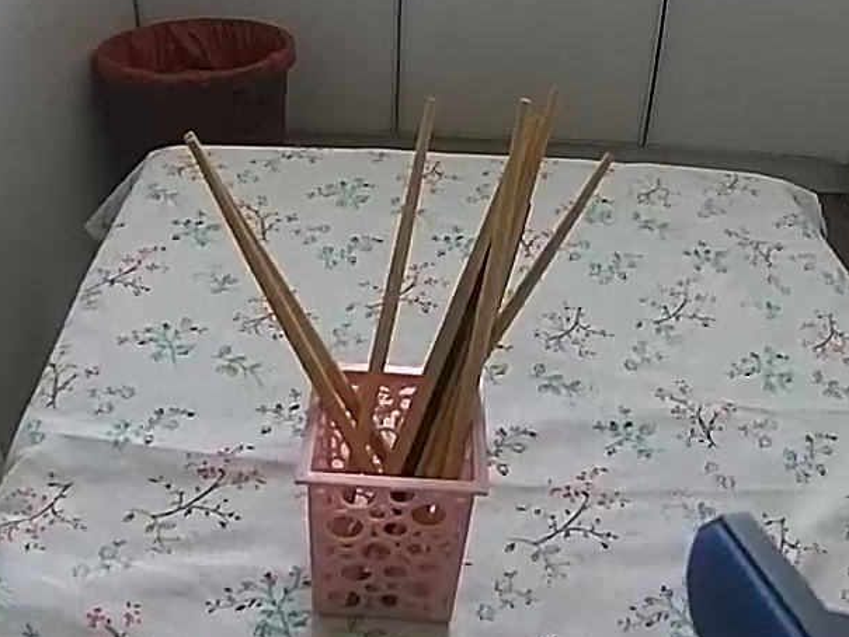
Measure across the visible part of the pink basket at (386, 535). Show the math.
Real size ≈ 6.8 cm
Edges: (307, 505), (471, 515)
Size in the image = √((471 - 307)² + (515 - 505)²) = 164 px
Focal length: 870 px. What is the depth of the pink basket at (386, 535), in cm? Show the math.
Distance from the camera = focal length × real size / size in the image = 870 × 6.8 / 164 = 36.1 cm
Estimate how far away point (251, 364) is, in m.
0.54
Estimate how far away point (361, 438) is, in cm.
38.2
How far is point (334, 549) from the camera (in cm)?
36.6
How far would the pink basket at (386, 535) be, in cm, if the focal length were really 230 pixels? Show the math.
Distance from the camera = focal length × real size / size in the image = 230 × 6.8 / 164 = 9.5 cm
